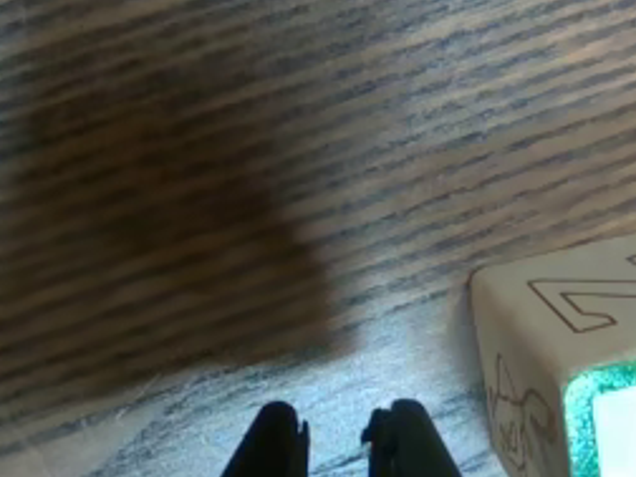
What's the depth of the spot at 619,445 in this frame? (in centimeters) 8.7cm
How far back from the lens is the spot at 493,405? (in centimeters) 11.4cm
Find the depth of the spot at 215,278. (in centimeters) 10.8cm
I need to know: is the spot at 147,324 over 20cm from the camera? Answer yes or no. No
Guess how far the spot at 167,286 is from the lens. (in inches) 4.2in
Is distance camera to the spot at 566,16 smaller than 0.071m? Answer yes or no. No
